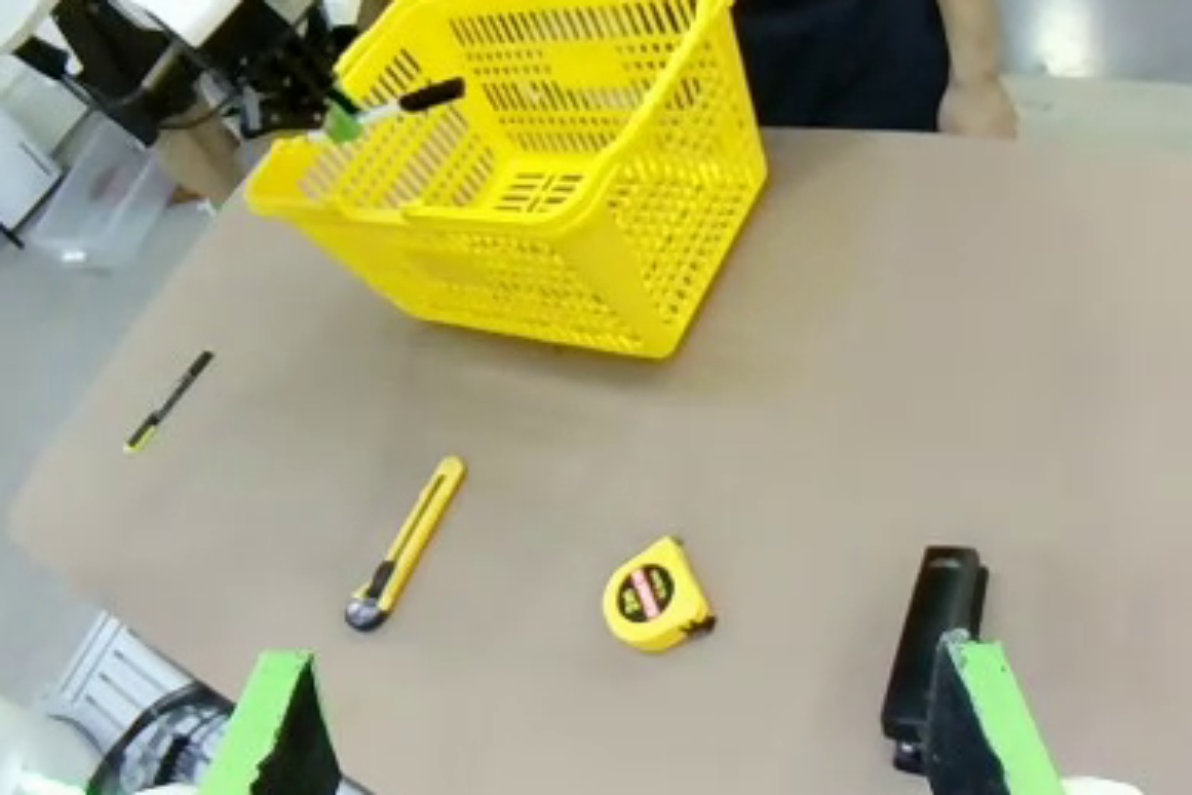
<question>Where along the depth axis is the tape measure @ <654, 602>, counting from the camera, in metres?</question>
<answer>Approximately 0.652 m.</answer>
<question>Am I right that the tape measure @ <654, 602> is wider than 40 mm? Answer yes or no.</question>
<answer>Yes.</answer>
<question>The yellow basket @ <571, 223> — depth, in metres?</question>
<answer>Approximately 0.642 m.</answer>
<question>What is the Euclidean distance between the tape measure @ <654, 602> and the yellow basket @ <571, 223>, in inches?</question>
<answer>Approximately 9.0 in.</answer>
